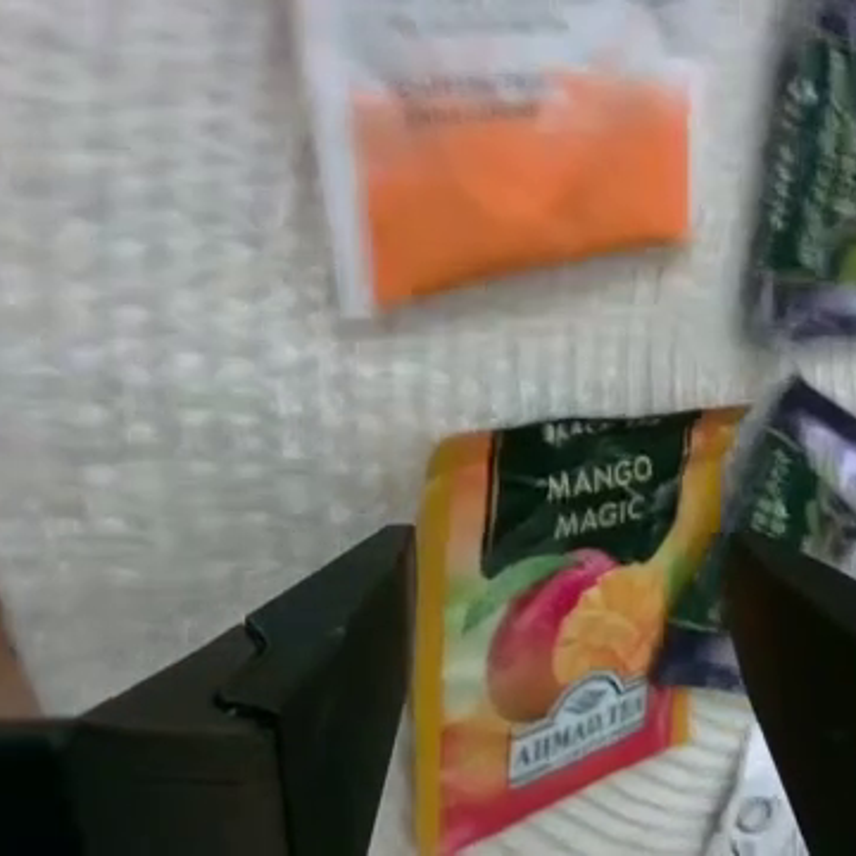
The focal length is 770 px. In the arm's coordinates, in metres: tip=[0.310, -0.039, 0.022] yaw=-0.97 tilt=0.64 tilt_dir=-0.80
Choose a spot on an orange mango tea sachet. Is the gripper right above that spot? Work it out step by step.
Orange mango tea sachet: pixel (559, 624)
Going straight down, the gripper lands at: (509, 530)
Error right in the picture ≈ 0.011 m
Error up in the picture ≈ -0.021 m
Picture right, in the arm's axes = (cos(yaw), sin(yaw)) = (cos(-0.97), sin(-0.97)) = (0.565, -0.825)
Picture up, in the arm's axes = (-sin(yaw), cos(yaw)) = (0.825, 0.565)
Move = error right × picture right + error up × picture up = 0.011 × (0.565, -0.825) + (-0.021) × (0.825, 0.565) = (-0.011, -0.021) m
Target = tip + move = (0.310, -0.039) + (-0.011, -0.021) = (0.299, -0.060) m
Distance to move = √((-0.011)² + (-0.021)²) = 0.024 m
Lined up (within 0.02 m)? 0.024 ≥ 0.02, so no
